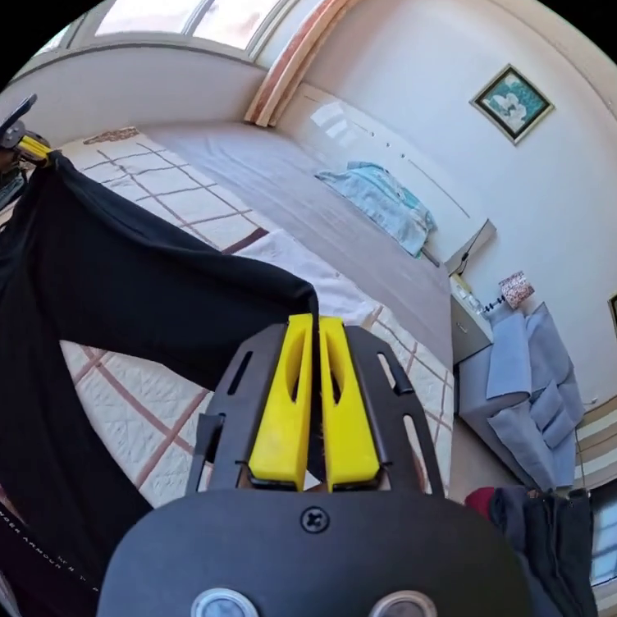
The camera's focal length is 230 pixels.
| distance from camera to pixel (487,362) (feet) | 5 |
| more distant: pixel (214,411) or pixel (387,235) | pixel (387,235) |
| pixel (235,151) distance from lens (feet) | 4 |
